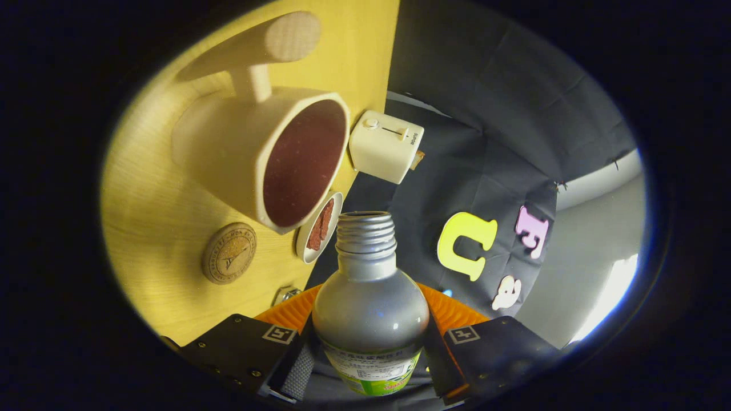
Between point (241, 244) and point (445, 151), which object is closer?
point (241, 244)

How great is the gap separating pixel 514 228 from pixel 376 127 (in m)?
0.97

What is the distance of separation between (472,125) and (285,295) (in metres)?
1.22

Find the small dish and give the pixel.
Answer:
(317, 228)

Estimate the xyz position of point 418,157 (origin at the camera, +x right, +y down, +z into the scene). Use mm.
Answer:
(136, -182, 505)

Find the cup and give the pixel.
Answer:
[268, 157]

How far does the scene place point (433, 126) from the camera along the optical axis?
86.3 cm

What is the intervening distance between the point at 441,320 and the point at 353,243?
7.0 centimetres

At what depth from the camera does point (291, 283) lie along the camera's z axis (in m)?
0.43

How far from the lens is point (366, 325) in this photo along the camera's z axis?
0.236 ft

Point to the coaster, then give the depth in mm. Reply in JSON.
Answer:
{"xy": [229, 253], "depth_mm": 154}

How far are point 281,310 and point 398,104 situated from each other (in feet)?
3.65

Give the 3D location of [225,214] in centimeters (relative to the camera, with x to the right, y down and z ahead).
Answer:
(-14.9, 0.1, 14.9)

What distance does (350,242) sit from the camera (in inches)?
3.35

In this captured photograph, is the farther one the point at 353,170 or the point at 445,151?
the point at 445,151

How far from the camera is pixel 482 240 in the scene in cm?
79.7

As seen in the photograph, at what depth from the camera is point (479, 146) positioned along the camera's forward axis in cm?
87.2

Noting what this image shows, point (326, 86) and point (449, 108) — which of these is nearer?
point (326, 86)

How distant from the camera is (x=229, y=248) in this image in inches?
6.04

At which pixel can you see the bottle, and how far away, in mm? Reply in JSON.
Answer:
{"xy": [370, 297], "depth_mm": 80}

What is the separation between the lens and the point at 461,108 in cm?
76.0
